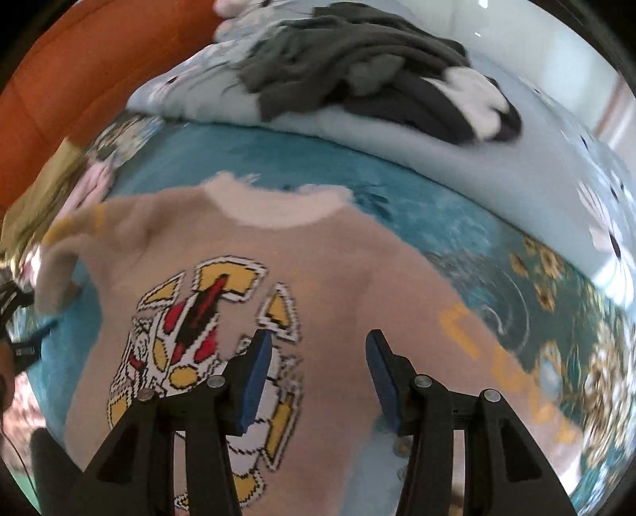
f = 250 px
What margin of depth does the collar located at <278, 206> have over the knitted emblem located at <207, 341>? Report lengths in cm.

roughly 5 cm

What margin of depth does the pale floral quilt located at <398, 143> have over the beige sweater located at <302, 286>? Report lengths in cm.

roughly 5 cm

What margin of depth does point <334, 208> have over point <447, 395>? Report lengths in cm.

roughly 16 cm

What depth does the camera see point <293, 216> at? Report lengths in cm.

roughly 23 cm

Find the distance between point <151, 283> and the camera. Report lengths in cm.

roughly 22 cm

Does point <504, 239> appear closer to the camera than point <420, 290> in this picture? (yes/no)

no

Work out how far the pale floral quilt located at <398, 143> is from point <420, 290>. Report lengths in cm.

roughly 18 cm

